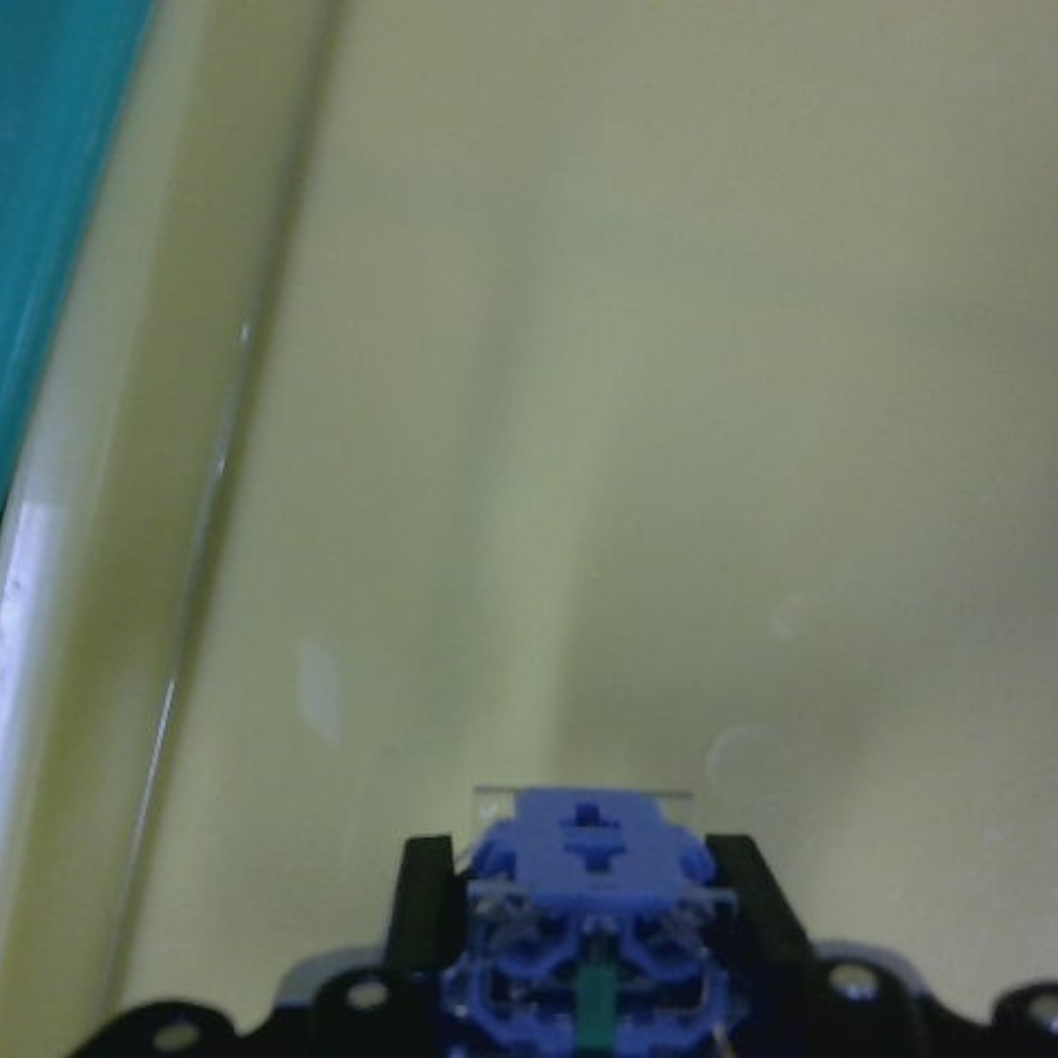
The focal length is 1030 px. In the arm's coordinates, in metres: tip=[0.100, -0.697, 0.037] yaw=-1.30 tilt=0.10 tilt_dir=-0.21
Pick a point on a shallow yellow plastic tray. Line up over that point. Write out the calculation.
Shallow yellow plastic tray: pixel (697, 402)
Going straight down, the gripper lands at: (578, 898)
Gap right in the picture ≈ 0.027 m
Gap up in the picture ≈ 0.080 m
Picture right, in the arm's axes = (cos(yaw), sin(yaw)) = (cos(-1.30), sin(-1.30)) = (0.267, -0.964)
Picture up, in the arm's axes = (-sin(yaw), cos(yaw)) = (0.964, 0.267)
Move = gap right · picture right + gap up · picture up = 0.027 · (0.267, -0.964) + 0.080 · (0.964, 0.267) = (0.084, -0.005) m
New position = tip + move = (0.100, -0.697) + (0.084, -0.005) = (0.184, -0.702) m
Length of the move = √(0.084² + (-0.005)²) = 0.084 m
Lined up before the move (within 0.02 m)? 0.084 ≥ 0.02, so no
